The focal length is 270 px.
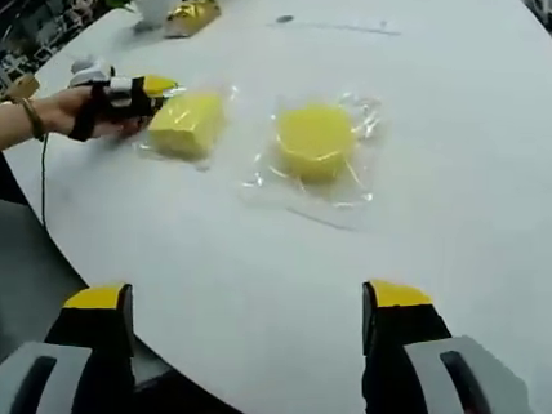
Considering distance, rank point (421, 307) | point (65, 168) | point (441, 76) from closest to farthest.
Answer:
point (421, 307)
point (441, 76)
point (65, 168)

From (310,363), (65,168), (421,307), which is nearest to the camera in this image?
(421,307)

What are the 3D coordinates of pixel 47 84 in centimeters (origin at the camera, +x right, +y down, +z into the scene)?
(-98.7, -49.7, 77.7)

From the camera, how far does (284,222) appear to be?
258 millimetres

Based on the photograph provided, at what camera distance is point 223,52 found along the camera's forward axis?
18.08 inches

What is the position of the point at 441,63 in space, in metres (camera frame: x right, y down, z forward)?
(0.266, -0.206, 0.323)

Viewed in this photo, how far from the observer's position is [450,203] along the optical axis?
227 millimetres

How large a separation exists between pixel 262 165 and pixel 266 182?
0.076 ft

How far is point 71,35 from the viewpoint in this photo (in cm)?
312.8

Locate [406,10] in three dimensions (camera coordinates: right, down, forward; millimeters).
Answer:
(301, -404, 426)

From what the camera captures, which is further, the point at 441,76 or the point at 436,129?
the point at 441,76

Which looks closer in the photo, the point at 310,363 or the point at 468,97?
the point at 310,363

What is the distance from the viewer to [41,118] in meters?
0.265

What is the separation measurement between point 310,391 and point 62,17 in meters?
5.849

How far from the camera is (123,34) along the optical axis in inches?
30.32

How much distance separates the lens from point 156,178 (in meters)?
0.322

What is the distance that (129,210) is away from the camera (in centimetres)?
30.5

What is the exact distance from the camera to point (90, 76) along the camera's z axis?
0.313 metres

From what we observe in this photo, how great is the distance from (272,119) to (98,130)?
26.8 centimetres

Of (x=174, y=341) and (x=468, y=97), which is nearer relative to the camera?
(x=174, y=341)

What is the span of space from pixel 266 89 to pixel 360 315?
12.43 inches

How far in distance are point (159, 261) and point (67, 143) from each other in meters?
0.398

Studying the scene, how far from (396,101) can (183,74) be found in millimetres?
378
